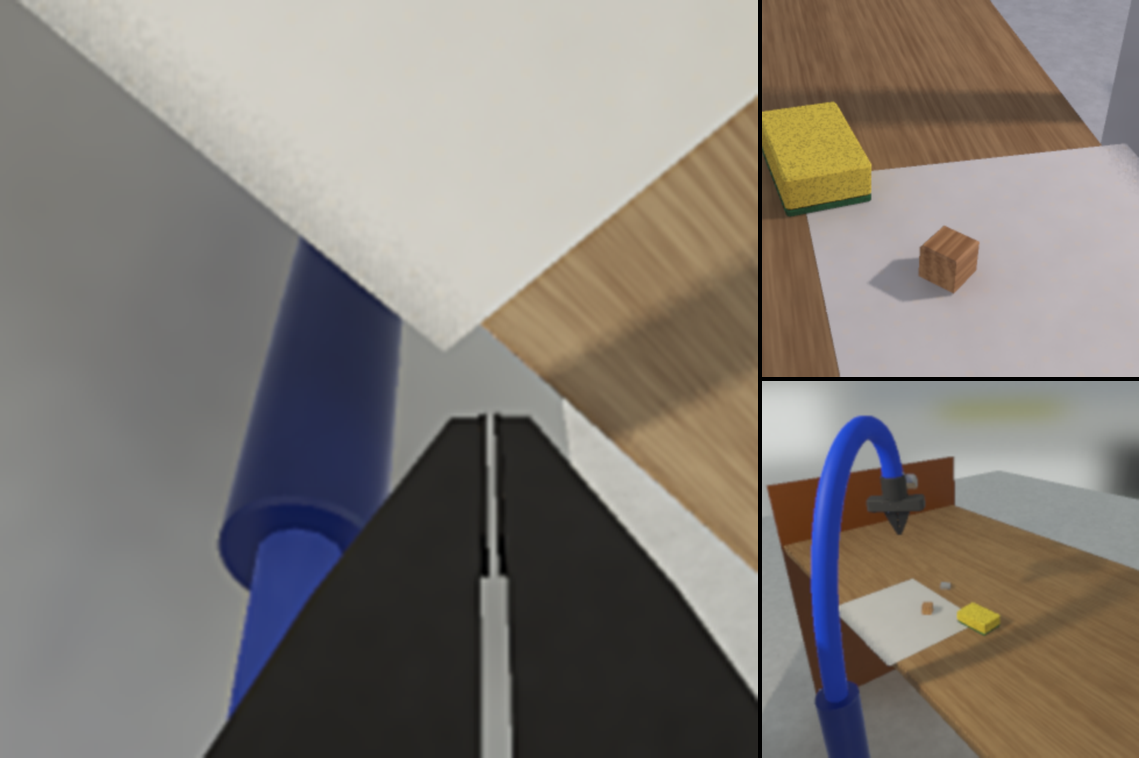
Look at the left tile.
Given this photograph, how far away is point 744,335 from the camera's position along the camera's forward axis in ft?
1.388

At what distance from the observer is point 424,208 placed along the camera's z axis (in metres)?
0.395

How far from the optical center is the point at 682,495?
48.5cm

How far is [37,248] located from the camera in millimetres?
749

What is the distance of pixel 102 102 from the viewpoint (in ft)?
3.103

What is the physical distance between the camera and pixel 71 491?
0.635 metres

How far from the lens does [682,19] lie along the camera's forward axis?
13.28 inches

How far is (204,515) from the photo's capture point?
2.368 feet

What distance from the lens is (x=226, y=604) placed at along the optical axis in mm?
683
